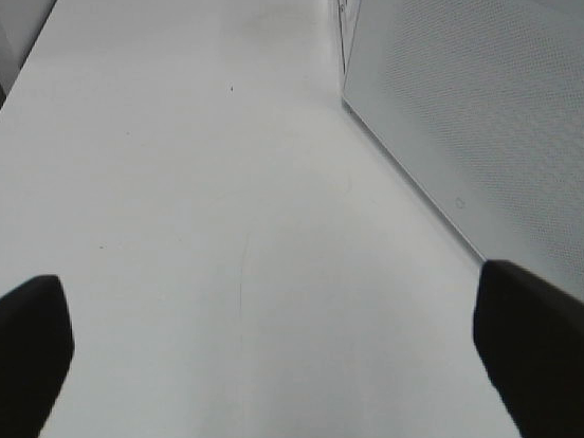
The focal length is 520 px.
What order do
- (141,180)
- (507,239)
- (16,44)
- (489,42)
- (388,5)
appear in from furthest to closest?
1. (16,44)
2. (141,180)
3. (388,5)
4. (507,239)
5. (489,42)

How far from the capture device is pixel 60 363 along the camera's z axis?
116 millimetres

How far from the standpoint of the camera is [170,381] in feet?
1.218

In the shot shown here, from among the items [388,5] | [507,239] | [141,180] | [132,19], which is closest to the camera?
[507,239]

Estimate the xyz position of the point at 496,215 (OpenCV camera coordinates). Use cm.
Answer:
(15.6, -0.3, 40.6)

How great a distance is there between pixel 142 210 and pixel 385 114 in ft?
0.793

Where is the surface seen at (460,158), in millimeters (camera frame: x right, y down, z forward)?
(133, -48, 419)

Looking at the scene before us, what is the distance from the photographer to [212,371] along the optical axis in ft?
1.239

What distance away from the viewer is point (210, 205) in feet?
1.539

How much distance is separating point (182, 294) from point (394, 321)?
167 millimetres

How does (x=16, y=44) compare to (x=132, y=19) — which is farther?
(x=132, y=19)

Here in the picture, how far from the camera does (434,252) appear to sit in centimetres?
45.6

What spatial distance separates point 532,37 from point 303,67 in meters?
0.316

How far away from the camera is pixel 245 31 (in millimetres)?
637

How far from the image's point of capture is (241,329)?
39.8 centimetres

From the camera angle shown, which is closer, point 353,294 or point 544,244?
point 544,244

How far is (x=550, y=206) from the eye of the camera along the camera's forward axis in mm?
354

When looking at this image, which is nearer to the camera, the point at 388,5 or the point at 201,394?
the point at 201,394

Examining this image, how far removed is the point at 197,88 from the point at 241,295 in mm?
262

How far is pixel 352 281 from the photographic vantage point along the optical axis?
1.416 ft

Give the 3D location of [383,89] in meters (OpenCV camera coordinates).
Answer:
(0.085, -0.120, 0.486)

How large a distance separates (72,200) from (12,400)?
396 millimetres

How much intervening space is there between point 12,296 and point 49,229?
1.215ft
